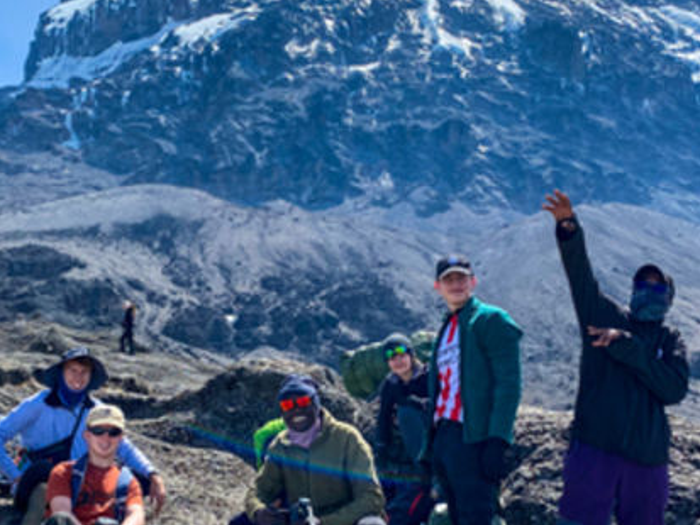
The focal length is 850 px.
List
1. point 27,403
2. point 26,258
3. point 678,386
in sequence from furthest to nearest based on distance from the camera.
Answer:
1. point 26,258
2. point 27,403
3. point 678,386

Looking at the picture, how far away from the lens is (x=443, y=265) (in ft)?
13.2

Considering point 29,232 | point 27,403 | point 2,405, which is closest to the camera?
point 27,403

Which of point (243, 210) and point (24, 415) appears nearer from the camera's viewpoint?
point (24, 415)

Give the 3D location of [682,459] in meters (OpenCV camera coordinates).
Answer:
(2.39, 1.43, 6.07)

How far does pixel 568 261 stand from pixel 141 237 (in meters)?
58.9

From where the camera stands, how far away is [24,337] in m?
22.7

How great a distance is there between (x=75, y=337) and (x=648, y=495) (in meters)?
22.5

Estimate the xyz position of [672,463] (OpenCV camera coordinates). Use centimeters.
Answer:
(227, 142, 592)

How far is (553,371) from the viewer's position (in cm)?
3972

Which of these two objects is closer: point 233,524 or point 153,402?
point 233,524

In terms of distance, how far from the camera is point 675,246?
63.7 metres

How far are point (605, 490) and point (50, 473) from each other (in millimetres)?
3016

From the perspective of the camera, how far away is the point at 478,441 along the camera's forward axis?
3.71 m

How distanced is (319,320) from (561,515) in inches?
1806

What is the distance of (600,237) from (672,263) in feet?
17.4

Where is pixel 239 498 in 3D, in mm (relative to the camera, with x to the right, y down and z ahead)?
(-937, 2013, 7022)

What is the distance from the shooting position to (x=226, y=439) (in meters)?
9.00

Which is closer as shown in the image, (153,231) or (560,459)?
(560,459)

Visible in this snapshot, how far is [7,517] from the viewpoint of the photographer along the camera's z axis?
15.8ft

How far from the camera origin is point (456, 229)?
3168 inches

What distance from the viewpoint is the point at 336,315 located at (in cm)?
4961

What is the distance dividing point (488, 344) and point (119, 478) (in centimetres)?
210
